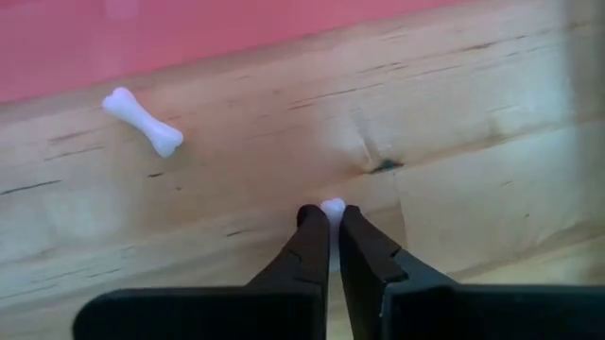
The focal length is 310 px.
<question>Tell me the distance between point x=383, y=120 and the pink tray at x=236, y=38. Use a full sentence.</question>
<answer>The distance from point x=383, y=120 to the pink tray at x=236, y=38 is 53 mm.</answer>
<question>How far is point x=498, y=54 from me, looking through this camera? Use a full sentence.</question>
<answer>Relative to the camera, point x=498, y=54 sits at a depth of 100 mm.</answer>
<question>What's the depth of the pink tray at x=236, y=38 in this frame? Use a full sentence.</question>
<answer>Seen from the camera, the pink tray at x=236, y=38 lies at a depth of 92 mm.</answer>
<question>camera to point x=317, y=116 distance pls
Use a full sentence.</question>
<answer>Point x=317, y=116 lies at roughly 99 mm from the camera.</answer>
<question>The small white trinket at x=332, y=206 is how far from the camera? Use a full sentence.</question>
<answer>The distance between the lens and the small white trinket at x=332, y=206 is 103 mm.</answer>
